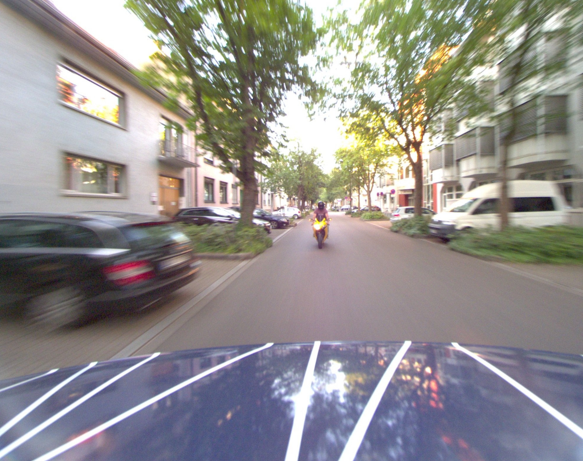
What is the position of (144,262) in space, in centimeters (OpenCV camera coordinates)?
(-193, 40, 384)

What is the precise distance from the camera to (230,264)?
7911mm

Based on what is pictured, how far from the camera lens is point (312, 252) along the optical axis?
31.6 ft

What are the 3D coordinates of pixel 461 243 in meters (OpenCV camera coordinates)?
(5.70, 0.42, 8.47)

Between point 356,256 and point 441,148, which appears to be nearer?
point 356,256

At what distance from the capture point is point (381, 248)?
9976 mm

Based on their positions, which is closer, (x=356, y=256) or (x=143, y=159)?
(x=356, y=256)

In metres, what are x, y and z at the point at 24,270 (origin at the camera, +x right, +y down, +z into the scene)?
(-3.18, 0.46, 3.64)

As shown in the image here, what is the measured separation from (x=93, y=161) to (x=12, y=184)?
292 cm

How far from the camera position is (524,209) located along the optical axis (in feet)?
34.6

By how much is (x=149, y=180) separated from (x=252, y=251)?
8.86m

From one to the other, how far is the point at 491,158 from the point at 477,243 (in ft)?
36.8

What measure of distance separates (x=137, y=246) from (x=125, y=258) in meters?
0.29

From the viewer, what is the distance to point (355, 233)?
1548cm

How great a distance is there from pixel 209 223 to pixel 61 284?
9169 millimetres

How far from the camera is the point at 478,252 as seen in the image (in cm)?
735

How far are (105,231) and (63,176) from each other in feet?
29.1

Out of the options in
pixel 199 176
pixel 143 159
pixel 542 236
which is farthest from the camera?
pixel 199 176

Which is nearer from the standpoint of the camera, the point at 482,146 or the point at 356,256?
the point at 356,256

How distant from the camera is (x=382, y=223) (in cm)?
2380

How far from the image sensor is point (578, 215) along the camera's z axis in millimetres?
10572

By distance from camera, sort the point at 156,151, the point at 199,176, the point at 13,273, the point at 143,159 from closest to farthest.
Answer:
1. the point at 13,273
2. the point at 143,159
3. the point at 156,151
4. the point at 199,176

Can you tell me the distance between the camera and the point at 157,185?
49.4ft
